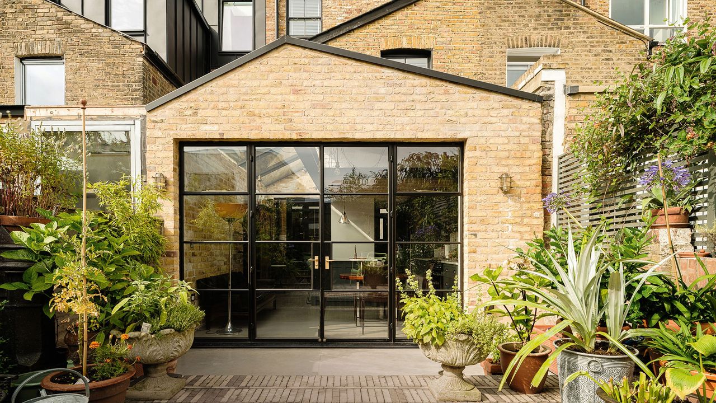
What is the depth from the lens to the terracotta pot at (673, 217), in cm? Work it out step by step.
Edge pixels: (651, 216), (689, 214)
Physical span across the line of sight ≈ 35.3 cm
Span in the image = √((689 - 651)² + (216 - 214)²) = 38 px
Focal length ≈ 390 px
Distance from the camera = focal length × physical span / span in the image = 390 × 35.3 / 38 = 362.3 cm
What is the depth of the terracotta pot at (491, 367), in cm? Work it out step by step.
Edge pixels: (480, 366), (500, 366)
Physical span across the line of sight ≈ 21.8 cm
Span in the image = 500 - 480 = 20 px
Distance from the camera = focal length × physical span / span in the image = 390 × 21.8 / 20 = 425.1 cm
